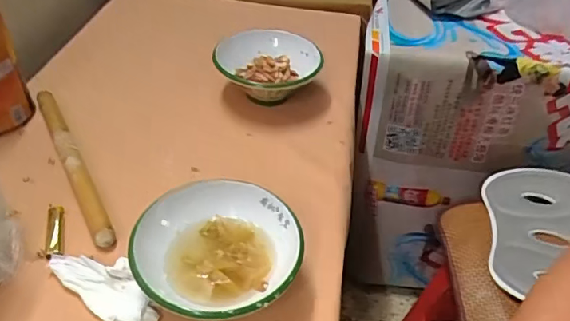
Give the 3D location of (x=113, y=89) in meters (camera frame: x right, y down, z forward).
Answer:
(-0.437, -0.180, 1.249)

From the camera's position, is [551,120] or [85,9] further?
[85,9]

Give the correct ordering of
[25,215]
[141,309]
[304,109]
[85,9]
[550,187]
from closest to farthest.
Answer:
[141,309]
[25,215]
[304,109]
[550,187]
[85,9]

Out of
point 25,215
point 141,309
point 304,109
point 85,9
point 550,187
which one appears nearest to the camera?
point 141,309

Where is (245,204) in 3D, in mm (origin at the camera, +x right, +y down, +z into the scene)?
(-49, 54, 611)

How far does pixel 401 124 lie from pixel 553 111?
0.958 feet

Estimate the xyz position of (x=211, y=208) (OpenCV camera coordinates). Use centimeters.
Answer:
(-9.2, 5.9, 61.3)

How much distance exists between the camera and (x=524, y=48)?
3.267 ft

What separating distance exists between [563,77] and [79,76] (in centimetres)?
110.1

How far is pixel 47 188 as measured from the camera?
693 mm

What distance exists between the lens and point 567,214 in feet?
3.008

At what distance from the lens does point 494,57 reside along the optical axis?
96.1cm

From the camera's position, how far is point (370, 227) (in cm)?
122.7

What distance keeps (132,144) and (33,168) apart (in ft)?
1.835

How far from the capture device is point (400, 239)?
1.246 meters

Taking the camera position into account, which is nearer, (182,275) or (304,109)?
(182,275)

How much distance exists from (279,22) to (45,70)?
0.604m

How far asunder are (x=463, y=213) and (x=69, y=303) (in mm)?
716

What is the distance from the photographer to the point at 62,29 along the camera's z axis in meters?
1.258

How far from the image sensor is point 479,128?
1.009 metres

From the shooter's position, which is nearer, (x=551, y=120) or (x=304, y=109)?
(x=304, y=109)

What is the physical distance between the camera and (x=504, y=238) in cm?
88.4

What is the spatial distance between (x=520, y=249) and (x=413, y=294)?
545 millimetres
